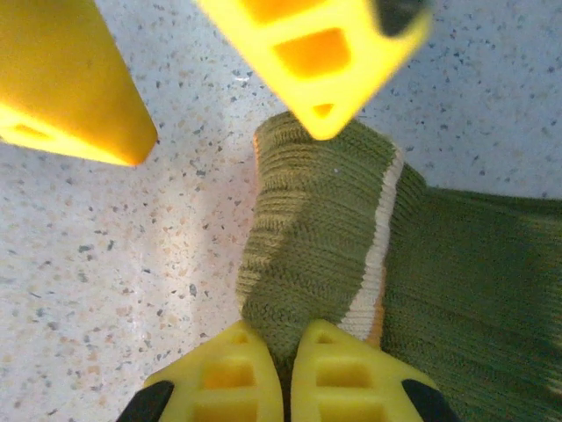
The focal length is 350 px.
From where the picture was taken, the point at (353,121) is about 4 in away.
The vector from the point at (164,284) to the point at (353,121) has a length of 3 in.
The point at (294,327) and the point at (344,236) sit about 1 in from each other.
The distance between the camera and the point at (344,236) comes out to 4 in.
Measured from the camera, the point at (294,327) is 3 in away.
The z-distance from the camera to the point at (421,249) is 5 in.
